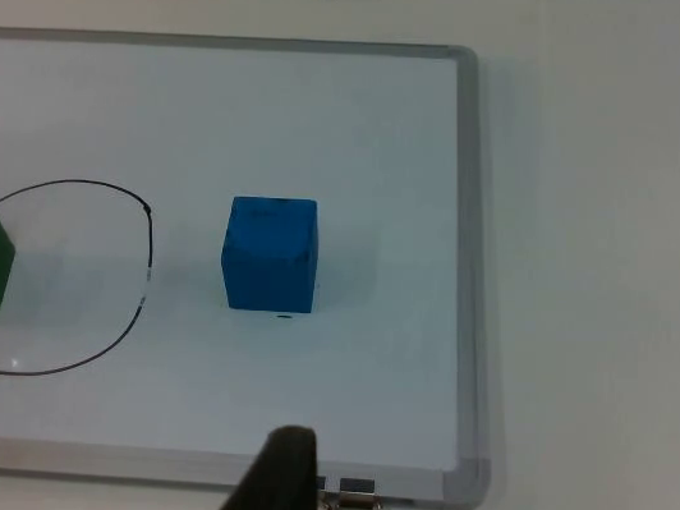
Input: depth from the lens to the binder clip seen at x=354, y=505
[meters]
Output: 0.39 m.
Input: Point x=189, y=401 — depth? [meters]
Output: 0.43 m.
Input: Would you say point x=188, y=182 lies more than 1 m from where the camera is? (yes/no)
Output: No.
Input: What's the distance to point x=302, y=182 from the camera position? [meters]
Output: 0.54 m.
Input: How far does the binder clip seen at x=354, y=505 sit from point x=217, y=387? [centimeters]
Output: 10 cm.
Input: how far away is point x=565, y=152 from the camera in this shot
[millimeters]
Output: 557 mm.
